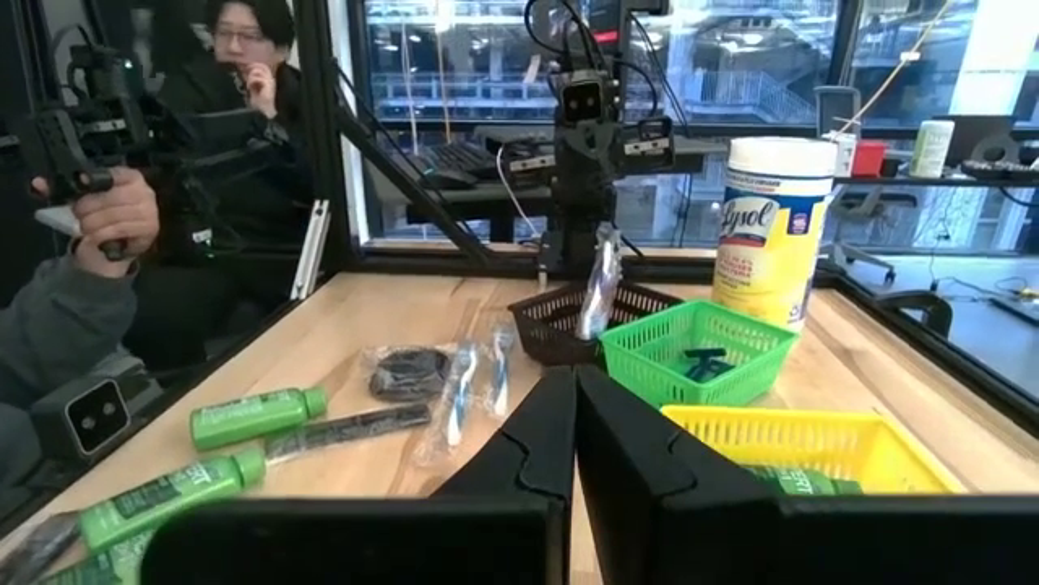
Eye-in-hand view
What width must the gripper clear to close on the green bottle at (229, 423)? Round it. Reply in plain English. I'd say 3 cm.
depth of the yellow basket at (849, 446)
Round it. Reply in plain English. I'd estimate 36 cm.
